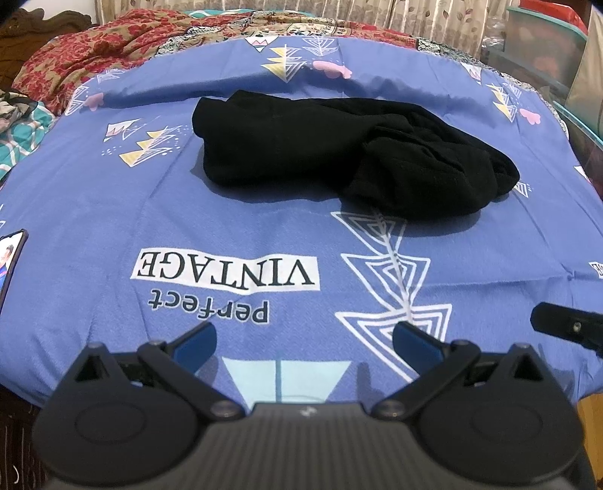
- camera depth of the blue printed bedsheet at pixel (x=188, y=210): 0.280 meters
- camera depth of the spot at pixel (x=374, y=174): 0.252 meters
- camera depth of the spot at pixel (x=389, y=242): 0.274 meters
- camera depth of the spot at pixel (x=102, y=180): 0.302 meters
- camera depth of the spot at pixel (x=429, y=248): 0.272 meters
- camera depth of the spot at pixel (x=291, y=277): 0.240 meters
- distance camera to the spot at pixel (x=167, y=59): 0.502 meters
